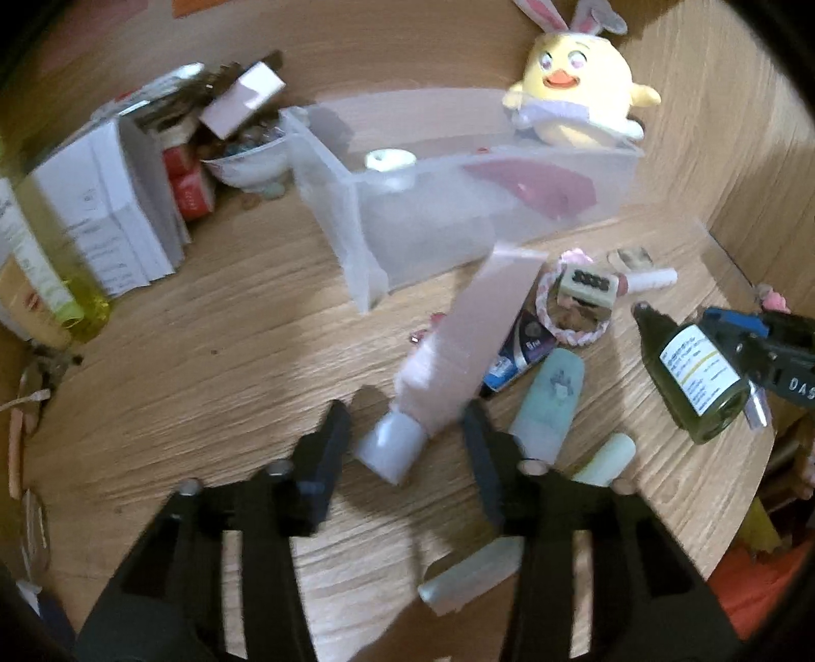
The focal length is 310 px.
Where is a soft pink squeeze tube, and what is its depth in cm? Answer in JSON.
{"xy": [439, 378], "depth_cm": 12.7}
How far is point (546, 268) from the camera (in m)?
0.188
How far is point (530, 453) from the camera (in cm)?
10.8
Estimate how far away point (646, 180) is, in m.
0.306
